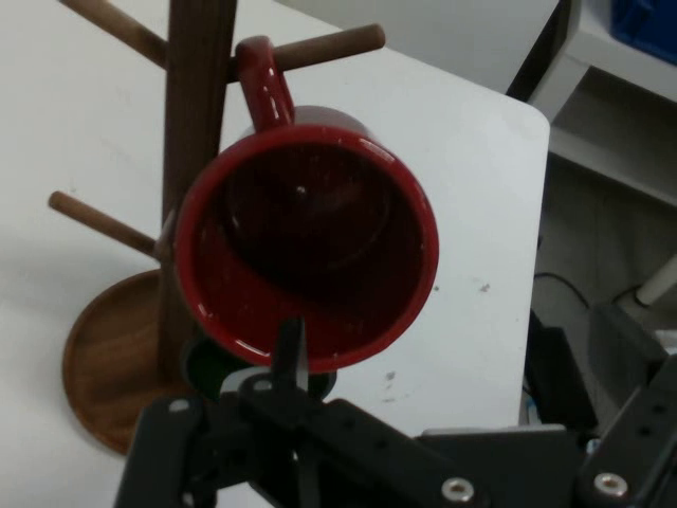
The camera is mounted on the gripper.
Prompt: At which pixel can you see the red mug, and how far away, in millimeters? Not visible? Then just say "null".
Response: (307, 238), 328 millimeters

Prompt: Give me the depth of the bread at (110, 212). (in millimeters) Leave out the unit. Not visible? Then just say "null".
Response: null

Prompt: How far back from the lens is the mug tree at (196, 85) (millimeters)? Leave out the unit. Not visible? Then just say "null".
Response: 238

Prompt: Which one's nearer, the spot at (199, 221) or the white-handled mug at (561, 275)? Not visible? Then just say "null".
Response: null

